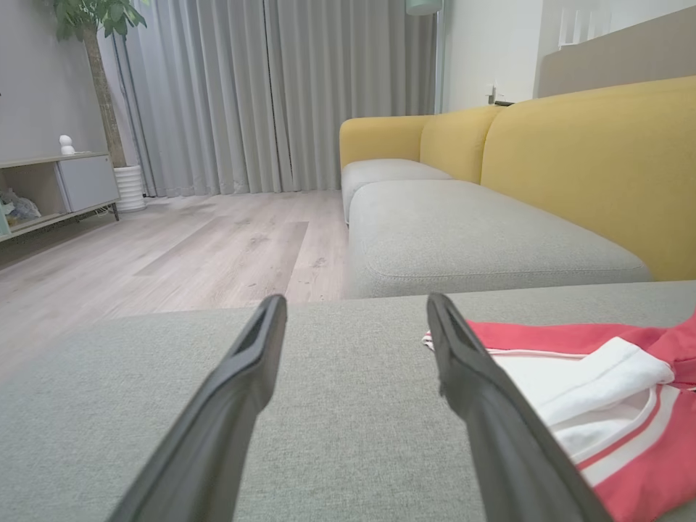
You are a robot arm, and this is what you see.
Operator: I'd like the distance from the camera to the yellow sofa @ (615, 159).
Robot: about 80.9 cm
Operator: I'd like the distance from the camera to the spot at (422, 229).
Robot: about 78.0 cm
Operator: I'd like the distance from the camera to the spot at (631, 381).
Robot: about 21.0 cm
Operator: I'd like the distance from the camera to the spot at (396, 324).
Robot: about 37.0 cm
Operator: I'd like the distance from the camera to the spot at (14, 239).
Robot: about 225.8 cm
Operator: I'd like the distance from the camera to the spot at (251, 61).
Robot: about 335.5 cm
